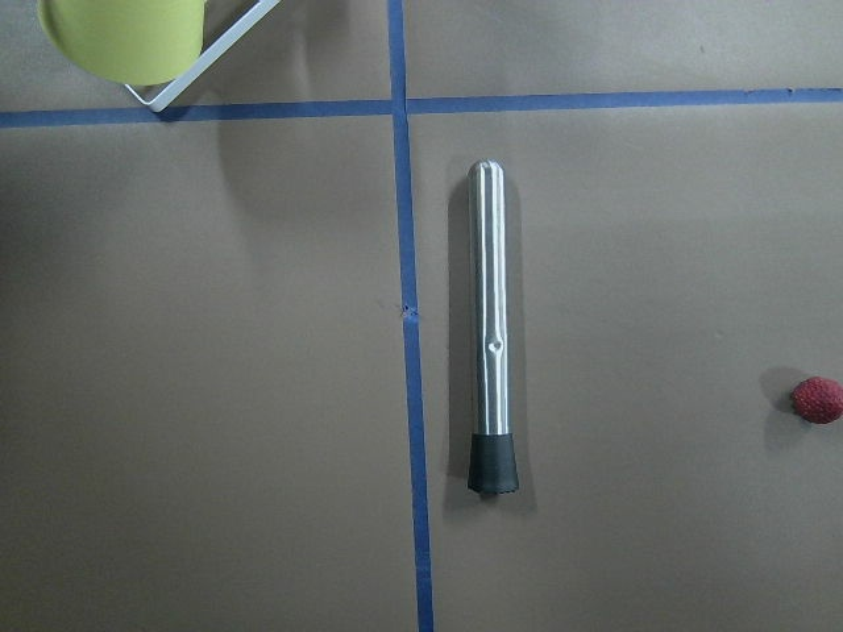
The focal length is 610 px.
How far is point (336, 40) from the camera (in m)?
0.395
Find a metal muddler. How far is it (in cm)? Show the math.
Location: (493, 474)
Endpoints: (493, 161), (493, 493)
Span in pixels = 493 - 161 = 332 px
Actual span ≈ 20.5 cm
Distance = focal length · actual span / span in pixels = 610 · 20.5 / 332 = 37.7 cm
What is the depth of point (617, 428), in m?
0.404
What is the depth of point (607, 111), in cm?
40.6
